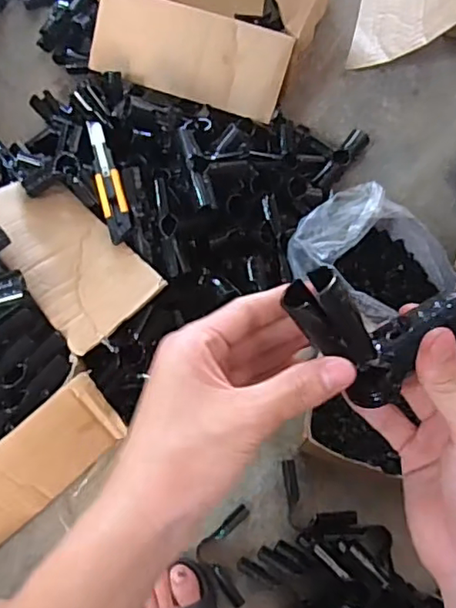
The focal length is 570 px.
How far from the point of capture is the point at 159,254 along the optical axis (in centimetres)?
74.3

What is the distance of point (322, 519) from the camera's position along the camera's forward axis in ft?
2.288

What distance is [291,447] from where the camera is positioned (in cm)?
76.1

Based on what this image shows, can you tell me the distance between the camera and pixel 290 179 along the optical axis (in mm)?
780

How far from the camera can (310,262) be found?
2.378 feet

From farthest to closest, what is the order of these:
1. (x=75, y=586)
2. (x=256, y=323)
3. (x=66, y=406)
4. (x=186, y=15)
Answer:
(x=186, y=15) > (x=66, y=406) > (x=256, y=323) > (x=75, y=586)

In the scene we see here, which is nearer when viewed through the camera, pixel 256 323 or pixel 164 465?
pixel 164 465

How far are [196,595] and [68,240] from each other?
0.453 metres

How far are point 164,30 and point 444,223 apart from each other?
52.7 centimetres

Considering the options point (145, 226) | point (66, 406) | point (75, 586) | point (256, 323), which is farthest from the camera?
point (145, 226)

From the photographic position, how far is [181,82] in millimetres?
886

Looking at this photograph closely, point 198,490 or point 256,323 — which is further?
point 256,323

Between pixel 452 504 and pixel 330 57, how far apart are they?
35.79 inches

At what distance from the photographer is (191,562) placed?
2.248 ft

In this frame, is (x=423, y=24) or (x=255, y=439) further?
(x=423, y=24)

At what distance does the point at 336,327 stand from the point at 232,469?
3.53 inches

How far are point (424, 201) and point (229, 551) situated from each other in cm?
59.3

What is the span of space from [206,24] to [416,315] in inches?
27.62

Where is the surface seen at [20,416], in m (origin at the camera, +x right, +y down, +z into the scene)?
(-0.230, 0.123, 0.643)

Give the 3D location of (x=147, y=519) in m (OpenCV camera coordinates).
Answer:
(-0.035, 0.094, 0.255)

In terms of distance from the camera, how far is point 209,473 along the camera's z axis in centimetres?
26.1

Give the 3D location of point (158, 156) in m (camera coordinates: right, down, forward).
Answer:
(-0.099, -0.211, 0.802)

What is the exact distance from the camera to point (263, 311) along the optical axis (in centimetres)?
32.3
